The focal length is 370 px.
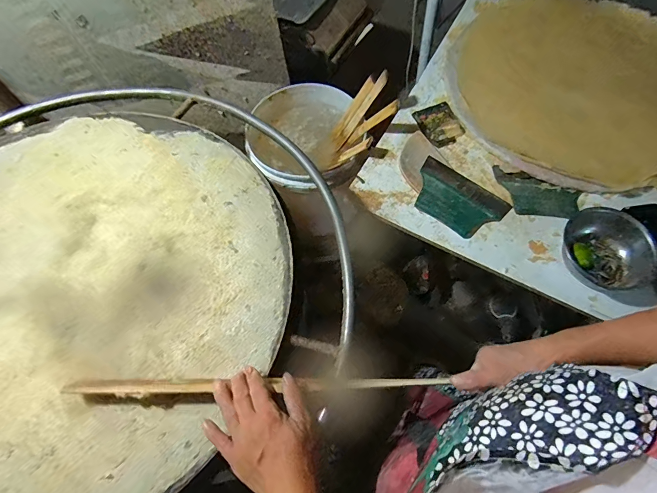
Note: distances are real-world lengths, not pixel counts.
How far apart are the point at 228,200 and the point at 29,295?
0.972 ft

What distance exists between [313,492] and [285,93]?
87.1 cm

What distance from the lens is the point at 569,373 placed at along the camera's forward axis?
9.00 inches

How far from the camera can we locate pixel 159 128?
67.7 centimetres

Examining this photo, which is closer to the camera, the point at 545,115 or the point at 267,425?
the point at 267,425

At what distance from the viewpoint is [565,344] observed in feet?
1.288

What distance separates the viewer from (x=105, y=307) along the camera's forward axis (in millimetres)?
537

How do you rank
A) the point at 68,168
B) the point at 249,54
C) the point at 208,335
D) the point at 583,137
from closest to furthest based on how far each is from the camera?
the point at 208,335 → the point at 68,168 → the point at 583,137 → the point at 249,54

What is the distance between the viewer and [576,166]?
2.602 ft

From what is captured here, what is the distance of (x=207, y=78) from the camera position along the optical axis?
0.965 m

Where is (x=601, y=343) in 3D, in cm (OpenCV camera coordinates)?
(29.2, 10.3, 36.9)

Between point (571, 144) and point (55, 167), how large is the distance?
100.9 cm

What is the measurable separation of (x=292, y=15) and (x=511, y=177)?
0.980m

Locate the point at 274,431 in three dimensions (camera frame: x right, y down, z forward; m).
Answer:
(-0.053, 0.188, 0.381)

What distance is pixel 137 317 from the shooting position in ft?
1.736

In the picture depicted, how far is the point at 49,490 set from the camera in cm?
45.0

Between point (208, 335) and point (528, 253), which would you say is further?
point (528, 253)

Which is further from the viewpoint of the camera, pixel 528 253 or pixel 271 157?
pixel 271 157

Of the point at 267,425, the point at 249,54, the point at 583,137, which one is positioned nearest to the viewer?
the point at 267,425

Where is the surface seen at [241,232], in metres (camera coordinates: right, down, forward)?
(-0.129, -0.020, 0.576)

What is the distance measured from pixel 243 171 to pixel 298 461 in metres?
0.436

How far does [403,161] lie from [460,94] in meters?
0.232

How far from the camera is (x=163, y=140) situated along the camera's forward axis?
665 millimetres
